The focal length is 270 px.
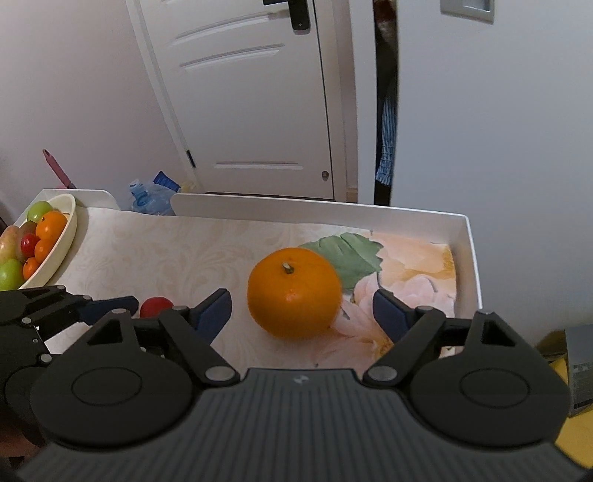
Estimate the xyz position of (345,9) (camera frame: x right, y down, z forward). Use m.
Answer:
(0.155, -0.727, 0.701)

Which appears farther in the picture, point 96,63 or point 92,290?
point 96,63

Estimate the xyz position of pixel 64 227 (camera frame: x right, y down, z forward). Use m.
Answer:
(-0.305, 0.000, 0.263)

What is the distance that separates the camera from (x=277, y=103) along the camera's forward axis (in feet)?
3.444

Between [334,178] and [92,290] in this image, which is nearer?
[92,290]

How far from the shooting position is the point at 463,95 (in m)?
0.181

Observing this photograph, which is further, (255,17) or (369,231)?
(255,17)

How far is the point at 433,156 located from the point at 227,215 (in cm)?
20.1

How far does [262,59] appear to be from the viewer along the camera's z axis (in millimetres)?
914

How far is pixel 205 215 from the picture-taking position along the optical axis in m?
0.258

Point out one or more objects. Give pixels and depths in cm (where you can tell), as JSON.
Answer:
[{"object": "red fruit", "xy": [155, 305]}, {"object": "large orange", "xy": [294, 292], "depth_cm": 15.3}, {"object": "water jug", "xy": [152, 198]}, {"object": "white door", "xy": [252, 92], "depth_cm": 103.5}, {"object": "bowl", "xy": [68, 237], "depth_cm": 26.0}]

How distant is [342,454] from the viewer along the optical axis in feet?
0.112

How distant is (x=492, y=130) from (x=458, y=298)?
152mm

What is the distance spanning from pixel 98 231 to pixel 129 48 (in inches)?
43.80

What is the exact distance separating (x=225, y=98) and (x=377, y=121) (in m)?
1.046

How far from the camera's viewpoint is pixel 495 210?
9.98 inches

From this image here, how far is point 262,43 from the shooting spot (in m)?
0.865

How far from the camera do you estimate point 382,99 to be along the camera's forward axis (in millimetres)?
212
